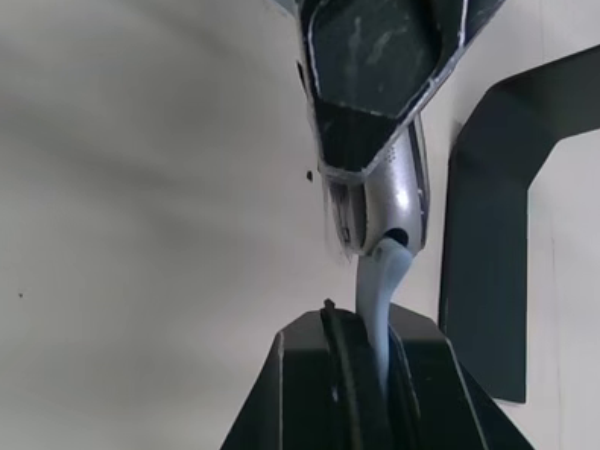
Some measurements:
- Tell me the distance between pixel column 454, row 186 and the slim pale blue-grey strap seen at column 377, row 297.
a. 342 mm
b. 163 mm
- b
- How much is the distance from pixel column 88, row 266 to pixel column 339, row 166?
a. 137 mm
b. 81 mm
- b
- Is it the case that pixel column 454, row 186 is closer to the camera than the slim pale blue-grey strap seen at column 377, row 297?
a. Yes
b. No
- b
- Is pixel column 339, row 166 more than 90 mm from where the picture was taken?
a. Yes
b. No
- b
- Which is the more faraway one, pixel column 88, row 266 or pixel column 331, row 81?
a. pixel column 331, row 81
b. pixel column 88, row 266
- b
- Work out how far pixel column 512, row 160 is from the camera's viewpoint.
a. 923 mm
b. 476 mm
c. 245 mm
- c
